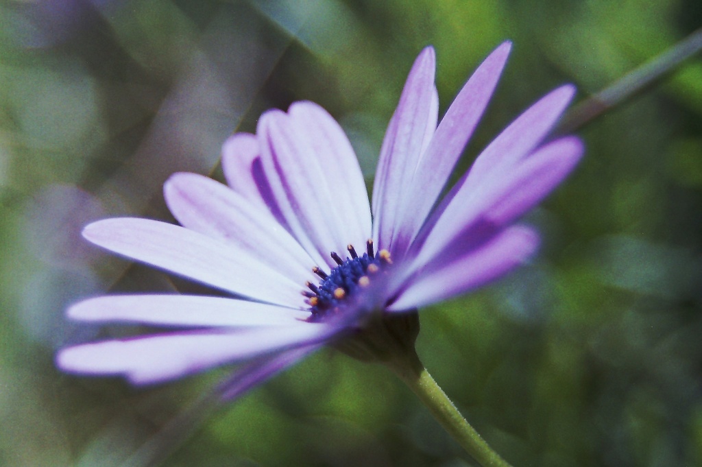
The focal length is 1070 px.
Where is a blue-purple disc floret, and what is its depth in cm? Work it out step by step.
Location: (342, 282)
Endpoints: (309, 319), (373, 254)
Apparent size = sqrt((373 - 309)**2 + (319 - 254)**2) = 91 px
Physical size ~ 1.1 cm
Distance from the camera = focal length * physical size / apparent size = 1070 * 1.1 / 91 = 12.9 cm
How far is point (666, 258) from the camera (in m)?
0.17
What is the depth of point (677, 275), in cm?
16.8
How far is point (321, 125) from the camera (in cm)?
12.8
